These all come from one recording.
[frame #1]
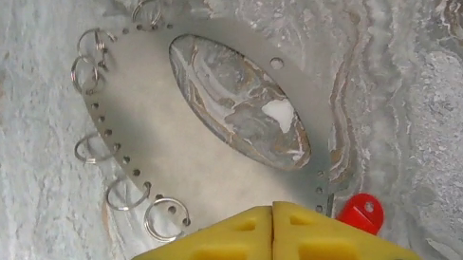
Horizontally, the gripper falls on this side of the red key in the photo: left
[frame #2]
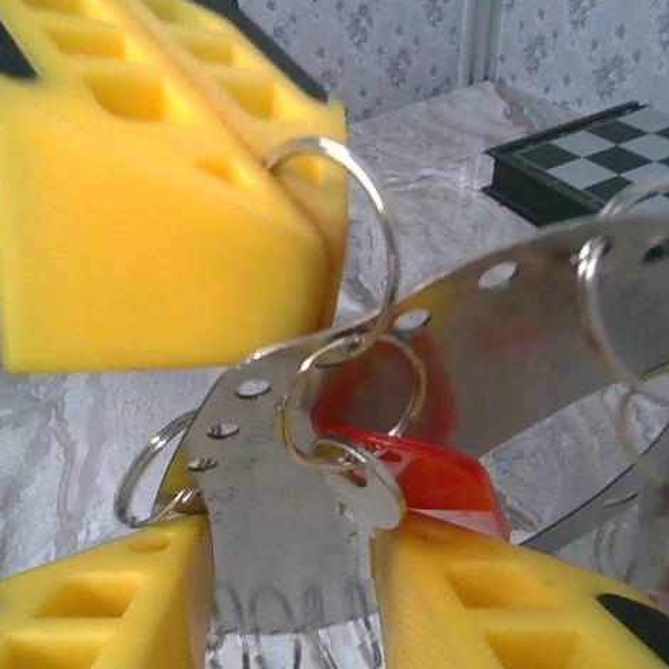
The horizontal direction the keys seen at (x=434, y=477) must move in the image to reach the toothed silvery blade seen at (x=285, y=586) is left.
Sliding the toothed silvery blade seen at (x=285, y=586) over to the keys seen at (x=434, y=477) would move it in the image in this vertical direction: up.
